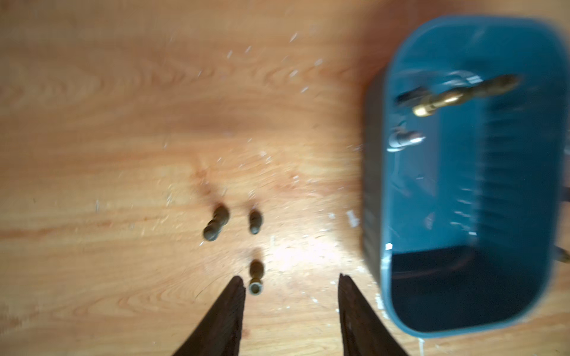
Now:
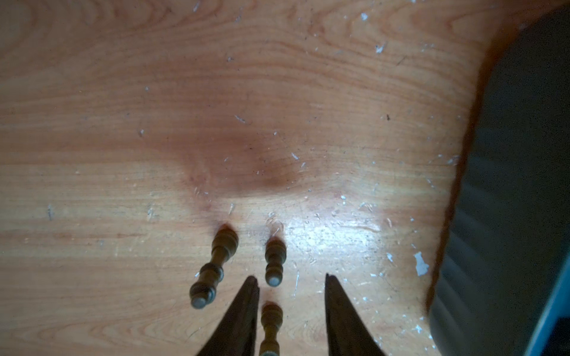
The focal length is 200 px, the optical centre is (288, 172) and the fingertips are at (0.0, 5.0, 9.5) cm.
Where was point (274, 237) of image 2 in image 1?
[254, 209]
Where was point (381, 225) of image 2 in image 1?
[322, 194]
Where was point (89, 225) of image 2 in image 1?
[124, 214]
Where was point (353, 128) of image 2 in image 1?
[296, 134]
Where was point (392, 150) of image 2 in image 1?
[321, 145]
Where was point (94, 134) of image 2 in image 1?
[133, 150]
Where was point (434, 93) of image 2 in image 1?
[339, 110]
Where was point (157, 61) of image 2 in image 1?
[176, 104]
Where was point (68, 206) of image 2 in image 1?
[110, 200]
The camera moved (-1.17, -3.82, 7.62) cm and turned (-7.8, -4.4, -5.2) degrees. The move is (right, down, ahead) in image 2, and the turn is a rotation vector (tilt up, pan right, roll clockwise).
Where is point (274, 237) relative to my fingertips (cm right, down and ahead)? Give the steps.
Match in image 1: (254, 209)
Lens distortion: small
Corrected for the turn = (254, 209) rotated by (7.8, 4.4, 5.2) degrees = (268, 179)
Shift in y = 179 - 237 = -58 px
Pixels from centre = 179 - 172 = 7 px
Depth = (focal length * move down - pixels from centre * move ahead) / shift = (200 * (-3.82) - 7 * 7.62) / (-58) = (-764 - 53.34) / (-58) = -817.34 / (-58) = 14.1 cm
Right of the camera ~ -1.0 cm
Down from the camera ~ 4.3 cm
Offset = (right, down, depth) - fingertips = (-1.0, 4.3, 14.1) - (0.0, 5.0, 9.5) = (-1.0, -0.7, 4.6) cm
Between the fingers? no
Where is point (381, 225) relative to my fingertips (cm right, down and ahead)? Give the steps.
Match in image 1: (322, 194)
Lens distortion: small
Corrected for the turn = (322, 194) rotated by (7.8, 4.4, 5.2) degrees = (337, 171)
Shift in y = 171 - 225 = -54 px
Pixels from centre = 171 - 172 = -1 px
Depth = (focal length * move down - pixels from centre * move ahead) / shift = (200 * (-3.82) - (-1) * 7.62) / (-54) = (-764 - (-7.62)) / (-54) = -756.38 / (-54) = 14.0 cm
Right of the camera ~ 6.5 cm
Down from the camera ~ 3.5 cm
Offset = (right, down, depth) - fingertips = (6.5, 3.5, 14.0) - (0.0, 5.0, 9.5) = (6.5, -1.5, 4.5) cm
Between the fingers? no
